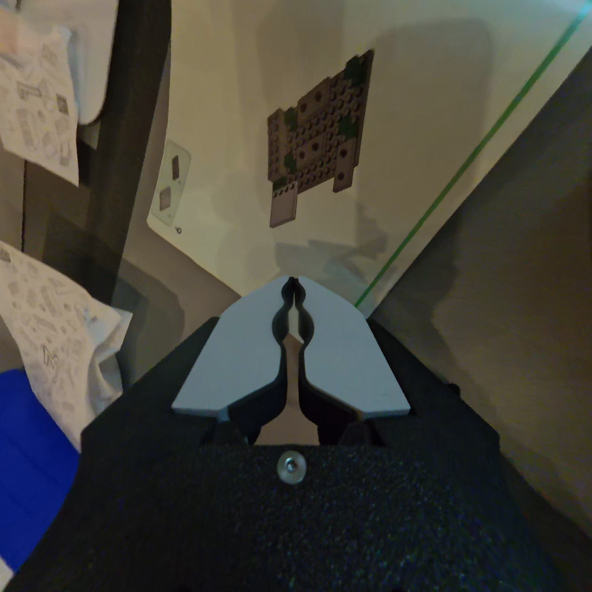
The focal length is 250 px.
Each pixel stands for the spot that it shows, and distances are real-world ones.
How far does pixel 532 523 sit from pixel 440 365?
106 millimetres

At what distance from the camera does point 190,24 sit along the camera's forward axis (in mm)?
129

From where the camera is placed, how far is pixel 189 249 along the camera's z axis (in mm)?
186

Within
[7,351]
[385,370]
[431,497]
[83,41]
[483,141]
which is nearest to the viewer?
[431,497]

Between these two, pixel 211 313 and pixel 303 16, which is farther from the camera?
pixel 211 313

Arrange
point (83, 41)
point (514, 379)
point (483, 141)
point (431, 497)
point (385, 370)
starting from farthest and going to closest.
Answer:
point (83, 41) → point (514, 379) → point (483, 141) → point (385, 370) → point (431, 497)

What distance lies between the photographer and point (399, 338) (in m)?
0.147

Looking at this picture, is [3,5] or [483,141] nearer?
[483,141]

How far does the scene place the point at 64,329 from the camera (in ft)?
0.772

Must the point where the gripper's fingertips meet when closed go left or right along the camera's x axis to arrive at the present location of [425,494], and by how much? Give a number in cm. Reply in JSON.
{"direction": "right", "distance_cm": 2.5}

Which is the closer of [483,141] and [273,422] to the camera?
[483,141]

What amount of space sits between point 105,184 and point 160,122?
0.076 meters

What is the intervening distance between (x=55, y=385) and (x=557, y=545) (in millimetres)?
409

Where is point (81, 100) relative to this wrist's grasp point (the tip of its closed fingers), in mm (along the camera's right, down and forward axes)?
(-158, -135, 40)

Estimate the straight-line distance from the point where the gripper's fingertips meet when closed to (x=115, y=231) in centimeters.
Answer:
17.3

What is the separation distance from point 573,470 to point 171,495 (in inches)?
7.68

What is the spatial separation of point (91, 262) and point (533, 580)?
311 millimetres

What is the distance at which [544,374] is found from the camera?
0.124 meters

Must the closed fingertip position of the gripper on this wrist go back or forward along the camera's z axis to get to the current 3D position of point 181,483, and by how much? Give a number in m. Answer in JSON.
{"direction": "back", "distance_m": 0.097}

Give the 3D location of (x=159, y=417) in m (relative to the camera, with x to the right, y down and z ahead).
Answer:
(-0.034, 0.030, 0.061)

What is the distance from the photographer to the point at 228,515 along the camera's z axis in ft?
0.140

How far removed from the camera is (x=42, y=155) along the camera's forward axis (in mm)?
213

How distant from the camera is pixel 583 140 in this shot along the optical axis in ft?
0.327

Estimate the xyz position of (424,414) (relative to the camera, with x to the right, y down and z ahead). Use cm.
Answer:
(3.3, 3.0, 6.3)

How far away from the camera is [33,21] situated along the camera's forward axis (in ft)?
0.596

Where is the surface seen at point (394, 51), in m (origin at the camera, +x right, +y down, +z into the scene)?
(0.039, -0.097, 0.099)

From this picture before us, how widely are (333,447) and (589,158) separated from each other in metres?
0.149
